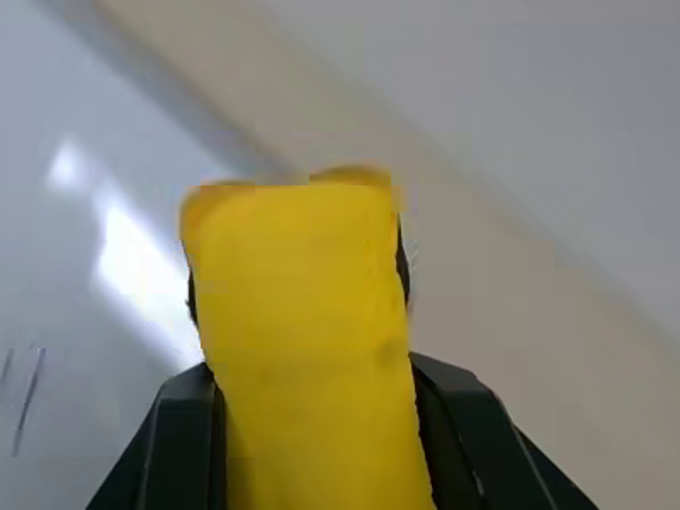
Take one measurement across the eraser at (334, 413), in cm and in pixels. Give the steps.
True size ≈ 2.3 cm
Endpoints: (226, 427), (415, 404)
Size in the image = √((415 - 226)² + (427 - 404)²) = 190 px
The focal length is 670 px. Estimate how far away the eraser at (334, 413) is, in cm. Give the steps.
Distance from the camera = focal length × true size / size in the image = 670 × 2.3 / 190 = 8.1 cm
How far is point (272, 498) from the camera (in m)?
0.075
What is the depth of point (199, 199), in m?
0.093
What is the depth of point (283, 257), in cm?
8.5
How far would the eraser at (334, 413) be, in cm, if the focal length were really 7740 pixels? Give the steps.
Distance from the camera = focal length × true size / size in the image = 7740 × 2.3 / 190 = 93.7 cm
